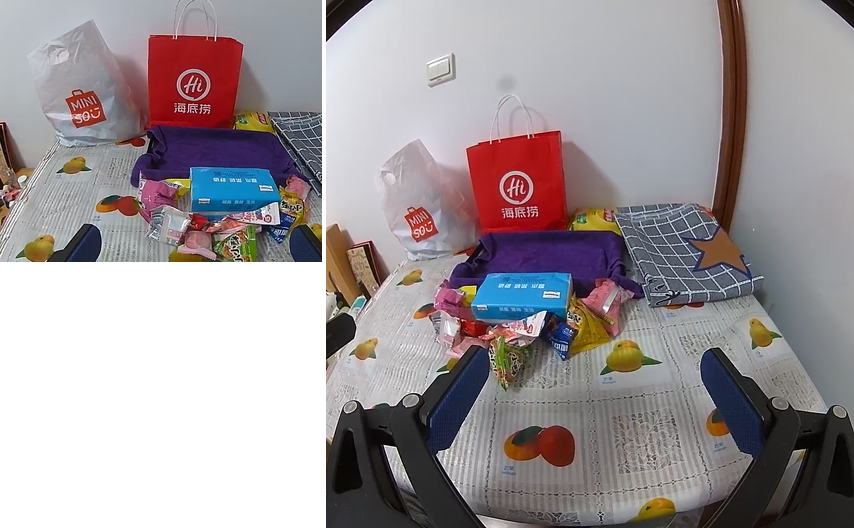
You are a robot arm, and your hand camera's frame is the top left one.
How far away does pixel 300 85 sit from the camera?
2.183ft

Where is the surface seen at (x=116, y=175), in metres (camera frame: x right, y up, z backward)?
(-0.099, -0.096, -0.491)

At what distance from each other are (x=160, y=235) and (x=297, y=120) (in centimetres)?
56.4

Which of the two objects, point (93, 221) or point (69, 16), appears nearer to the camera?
point (93, 221)

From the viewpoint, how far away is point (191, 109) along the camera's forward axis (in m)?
0.60

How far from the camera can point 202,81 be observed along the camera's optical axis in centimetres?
56.4

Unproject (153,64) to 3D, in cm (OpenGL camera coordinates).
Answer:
(-2.2, 16.3, -55.3)

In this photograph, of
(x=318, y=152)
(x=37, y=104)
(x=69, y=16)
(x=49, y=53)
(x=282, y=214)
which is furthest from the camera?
(x=37, y=104)

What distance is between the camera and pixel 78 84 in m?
0.51

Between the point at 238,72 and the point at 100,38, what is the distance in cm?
34.5

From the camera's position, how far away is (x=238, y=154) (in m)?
0.55

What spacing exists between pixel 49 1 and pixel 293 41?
2.481 feet

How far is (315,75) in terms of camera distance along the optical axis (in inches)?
25.26

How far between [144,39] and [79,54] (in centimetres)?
22.7

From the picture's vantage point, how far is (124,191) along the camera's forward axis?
0.44 m

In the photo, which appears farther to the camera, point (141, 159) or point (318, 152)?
point (318, 152)

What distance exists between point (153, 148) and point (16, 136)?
0.59m

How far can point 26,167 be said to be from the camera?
0.84m

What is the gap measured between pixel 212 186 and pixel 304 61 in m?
0.57

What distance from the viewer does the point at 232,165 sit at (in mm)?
513

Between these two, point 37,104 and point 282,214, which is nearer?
point 282,214

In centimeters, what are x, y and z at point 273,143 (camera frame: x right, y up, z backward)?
(29.8, -2.7, -56.1)

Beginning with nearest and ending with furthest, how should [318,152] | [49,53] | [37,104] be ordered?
1. [49,53]
2. [318,152]
3. [37,104]
